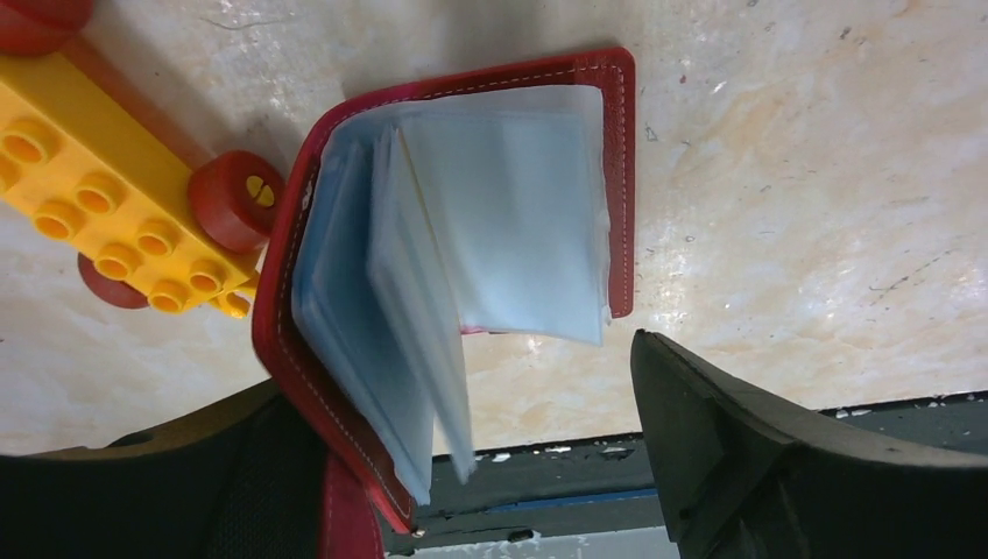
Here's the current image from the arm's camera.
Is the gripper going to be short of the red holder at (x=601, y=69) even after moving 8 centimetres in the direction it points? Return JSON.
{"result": false}
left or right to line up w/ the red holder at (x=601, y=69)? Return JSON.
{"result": "right"}
